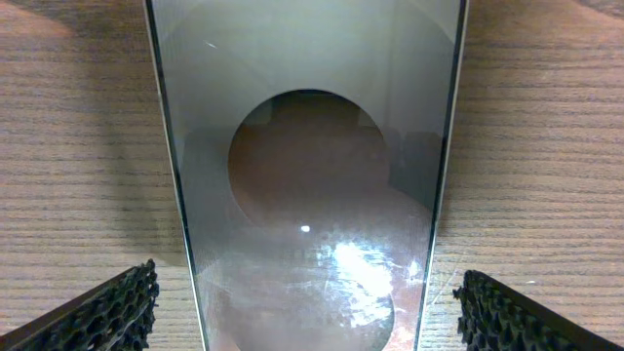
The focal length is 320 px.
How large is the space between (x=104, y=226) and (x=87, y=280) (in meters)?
0.024

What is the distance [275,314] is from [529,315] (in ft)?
0.261

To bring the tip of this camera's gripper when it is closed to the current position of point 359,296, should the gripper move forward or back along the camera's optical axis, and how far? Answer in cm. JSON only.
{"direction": "forward", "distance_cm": 2.0}

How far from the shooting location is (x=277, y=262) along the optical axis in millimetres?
109

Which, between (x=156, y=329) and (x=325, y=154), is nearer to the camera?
(x=325, y=154)

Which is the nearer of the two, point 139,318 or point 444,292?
point 139,318

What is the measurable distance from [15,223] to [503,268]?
6.63 inches

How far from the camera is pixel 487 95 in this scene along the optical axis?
0.306 feet

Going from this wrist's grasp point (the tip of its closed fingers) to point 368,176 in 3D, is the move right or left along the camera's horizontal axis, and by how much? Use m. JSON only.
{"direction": "right", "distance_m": 0.018}

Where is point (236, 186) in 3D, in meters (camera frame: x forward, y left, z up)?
(0.100, 0.025, -0.003)

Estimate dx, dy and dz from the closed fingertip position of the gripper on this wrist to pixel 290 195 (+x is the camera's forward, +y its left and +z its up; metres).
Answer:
(0.006, 0.007, 0.027)

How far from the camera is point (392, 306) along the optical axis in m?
0.118

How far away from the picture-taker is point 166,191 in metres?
0.100

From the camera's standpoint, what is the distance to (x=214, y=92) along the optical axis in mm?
90

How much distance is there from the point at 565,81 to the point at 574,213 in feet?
0.152

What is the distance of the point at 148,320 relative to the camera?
0.300 feet

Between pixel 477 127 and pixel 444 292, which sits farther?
pixel 444 292

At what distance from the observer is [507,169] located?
102 mm

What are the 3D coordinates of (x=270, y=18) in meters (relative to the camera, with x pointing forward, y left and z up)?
(0.084, 0.012, 0.042)

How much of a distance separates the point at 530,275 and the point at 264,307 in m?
0.099

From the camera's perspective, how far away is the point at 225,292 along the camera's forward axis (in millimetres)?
112

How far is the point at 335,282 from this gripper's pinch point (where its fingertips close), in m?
0.020

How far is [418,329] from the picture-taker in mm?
123

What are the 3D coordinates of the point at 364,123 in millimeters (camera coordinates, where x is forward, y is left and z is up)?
(95, -15, 16)

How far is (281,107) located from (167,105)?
0.108 ft
